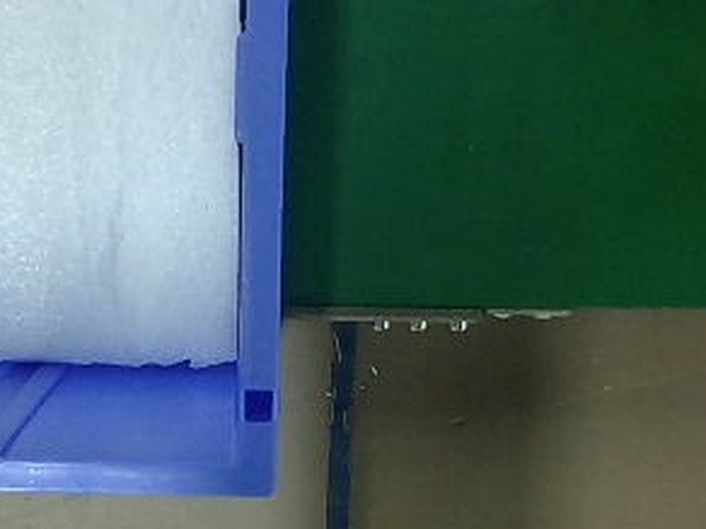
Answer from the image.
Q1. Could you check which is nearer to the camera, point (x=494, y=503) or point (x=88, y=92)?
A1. point (x=88, y=92)

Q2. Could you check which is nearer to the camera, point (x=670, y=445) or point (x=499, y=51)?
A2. point (x=499, y=51)

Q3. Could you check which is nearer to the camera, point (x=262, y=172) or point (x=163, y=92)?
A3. point (x=262, y=172)

